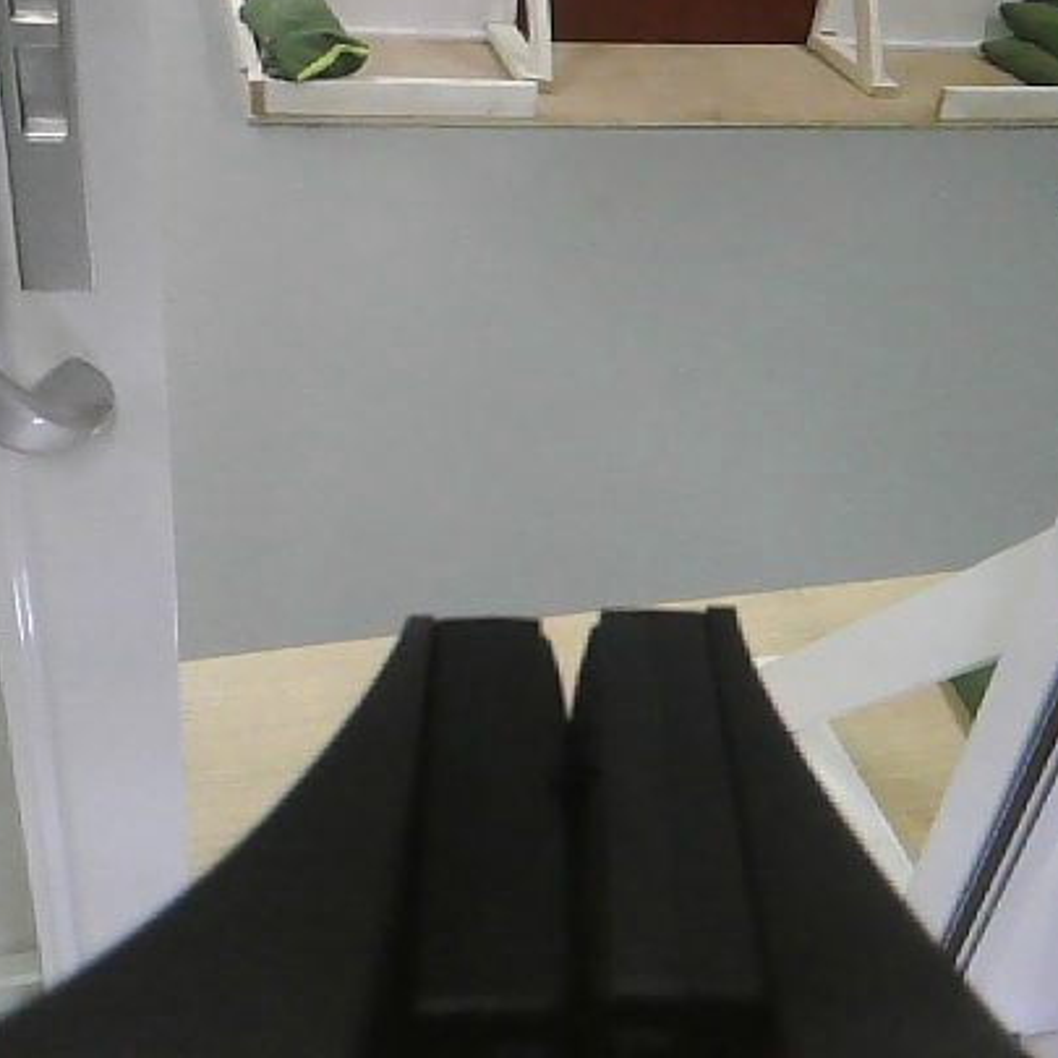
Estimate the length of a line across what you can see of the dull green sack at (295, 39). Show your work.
True span ≈ 20.5 cm
Opposite edges: (263, 67), (331, 9)
Span in pixels = sqrt((331 - 263)^2 + (67 - 9)^2) = 89 px
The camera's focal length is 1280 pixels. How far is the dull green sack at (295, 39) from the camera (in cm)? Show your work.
Distance = focal length * true span / span in pixels = 1280 * 20.5 / 89 = 294.8 cm
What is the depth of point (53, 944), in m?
0.693
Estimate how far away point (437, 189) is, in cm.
259.3
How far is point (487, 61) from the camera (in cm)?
321.0
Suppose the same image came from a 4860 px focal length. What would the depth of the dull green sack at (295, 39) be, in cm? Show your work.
Distance = focal length * true span / span in pixels = 4860 * 20.5 / 89 = 1119.4 cm
